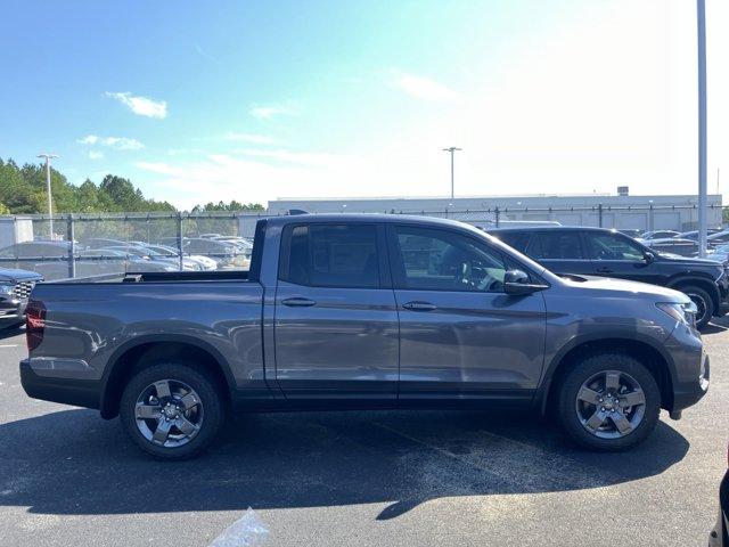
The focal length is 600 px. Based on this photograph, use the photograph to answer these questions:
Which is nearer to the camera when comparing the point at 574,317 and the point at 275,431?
the point at 574,317

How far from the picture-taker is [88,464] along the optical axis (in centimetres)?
470

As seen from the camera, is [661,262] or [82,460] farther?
[661,262]

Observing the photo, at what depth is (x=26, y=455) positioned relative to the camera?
490 centimetres

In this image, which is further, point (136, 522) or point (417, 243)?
point (417, 243)

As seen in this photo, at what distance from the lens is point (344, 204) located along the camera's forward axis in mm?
43625

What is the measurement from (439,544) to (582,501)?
43.2 inches

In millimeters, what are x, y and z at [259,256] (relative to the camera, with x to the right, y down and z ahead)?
(-826, -129, 4715)

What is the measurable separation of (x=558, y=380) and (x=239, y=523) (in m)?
2.61

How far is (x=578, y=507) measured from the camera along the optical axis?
12.6ft

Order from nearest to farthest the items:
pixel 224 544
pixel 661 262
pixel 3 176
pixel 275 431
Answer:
pixel 224 544 < pixel 275 431 < pixel 661 262 < pixel 3 176

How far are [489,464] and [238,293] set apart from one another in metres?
2.30

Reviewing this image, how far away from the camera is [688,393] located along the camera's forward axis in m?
4.65

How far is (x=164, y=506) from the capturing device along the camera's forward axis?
3949 millimetres

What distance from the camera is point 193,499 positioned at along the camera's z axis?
404cm

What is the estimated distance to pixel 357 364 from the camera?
4559 millimetres

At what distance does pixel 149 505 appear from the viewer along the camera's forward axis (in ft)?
13.0

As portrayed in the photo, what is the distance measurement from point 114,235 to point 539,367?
15.4 meters

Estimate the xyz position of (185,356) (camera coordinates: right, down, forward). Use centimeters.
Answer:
(-143, 66, 478)

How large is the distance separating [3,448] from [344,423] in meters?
2.89

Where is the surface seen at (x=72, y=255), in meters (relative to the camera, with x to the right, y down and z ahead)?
(-7.84, -0.47, 16.14)

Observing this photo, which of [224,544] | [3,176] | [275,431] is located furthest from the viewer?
[3,176]

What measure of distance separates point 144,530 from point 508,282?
2947mm
